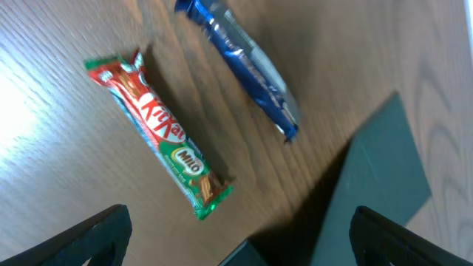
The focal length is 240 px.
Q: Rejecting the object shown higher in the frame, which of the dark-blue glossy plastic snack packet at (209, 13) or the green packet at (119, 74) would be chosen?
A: the green packet
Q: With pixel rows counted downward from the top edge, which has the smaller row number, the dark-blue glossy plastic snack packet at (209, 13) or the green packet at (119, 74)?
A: the dark-blue glossy plastic snack packet
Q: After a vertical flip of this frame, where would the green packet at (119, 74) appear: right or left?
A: left
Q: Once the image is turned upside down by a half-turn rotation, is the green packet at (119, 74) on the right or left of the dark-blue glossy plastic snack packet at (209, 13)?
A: right
